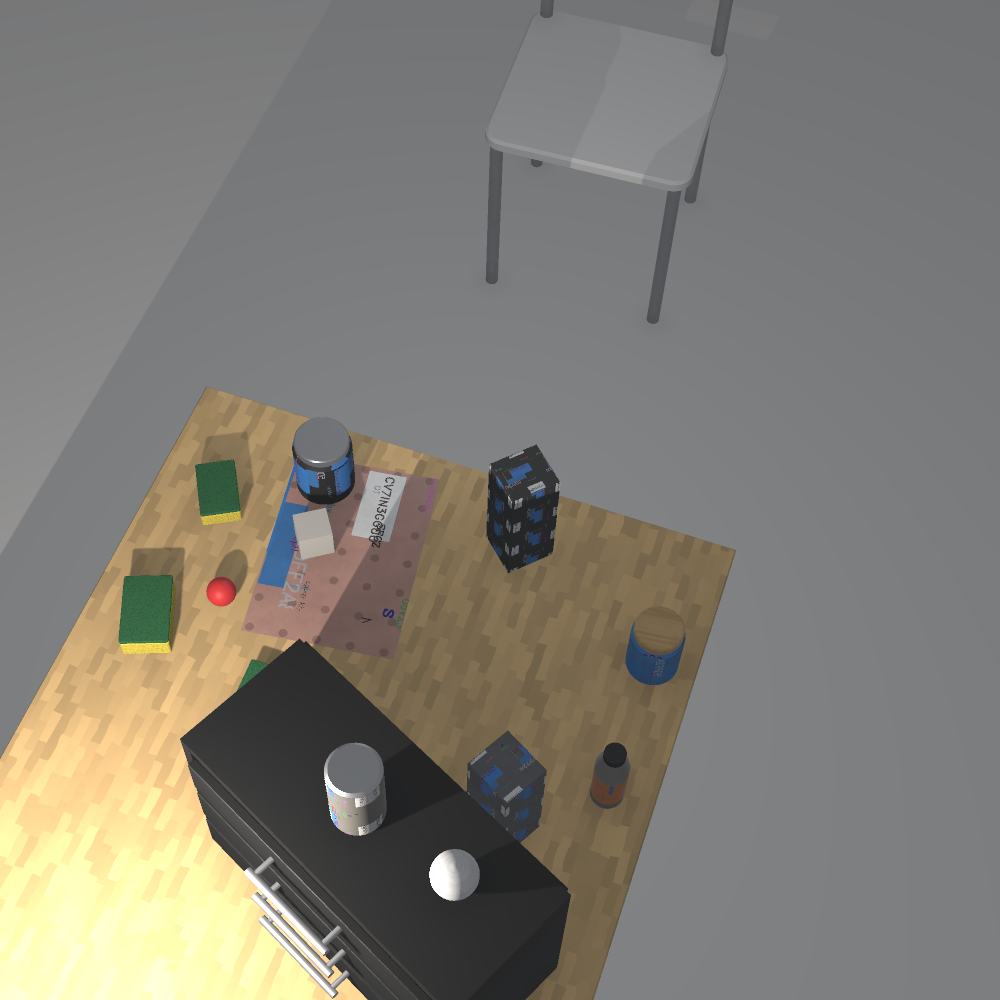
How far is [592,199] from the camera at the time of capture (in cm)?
391.2

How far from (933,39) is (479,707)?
268.7cm

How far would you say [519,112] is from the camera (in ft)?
11.22

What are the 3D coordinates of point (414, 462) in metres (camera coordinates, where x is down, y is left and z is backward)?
(-0.057, 0.131, -2.523)

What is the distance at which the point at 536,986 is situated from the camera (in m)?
2.09

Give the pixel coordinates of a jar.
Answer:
(323, 461)

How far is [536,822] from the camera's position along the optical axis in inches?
86.24

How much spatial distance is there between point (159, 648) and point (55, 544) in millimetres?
1135

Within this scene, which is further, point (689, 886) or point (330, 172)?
point (330, 172)

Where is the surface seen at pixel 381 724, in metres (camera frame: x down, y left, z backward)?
(0.270, 0.143, -1.983)

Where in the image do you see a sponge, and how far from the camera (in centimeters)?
[218, 492], 244.7 centimeters

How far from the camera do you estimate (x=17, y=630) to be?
10.701 ft

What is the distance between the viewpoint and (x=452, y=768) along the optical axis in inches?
88.86

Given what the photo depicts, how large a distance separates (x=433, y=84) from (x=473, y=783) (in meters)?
2.45

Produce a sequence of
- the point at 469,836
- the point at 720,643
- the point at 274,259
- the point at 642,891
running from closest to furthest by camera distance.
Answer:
the point at 469,836 < the point at 642,891 < the point at 720,643 < the point at 274,259

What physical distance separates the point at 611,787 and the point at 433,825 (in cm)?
33.7

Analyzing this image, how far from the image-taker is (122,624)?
231.8 centimetres

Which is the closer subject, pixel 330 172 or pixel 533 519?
pixel 533 519

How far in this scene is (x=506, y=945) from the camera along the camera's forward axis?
1844 millimetres
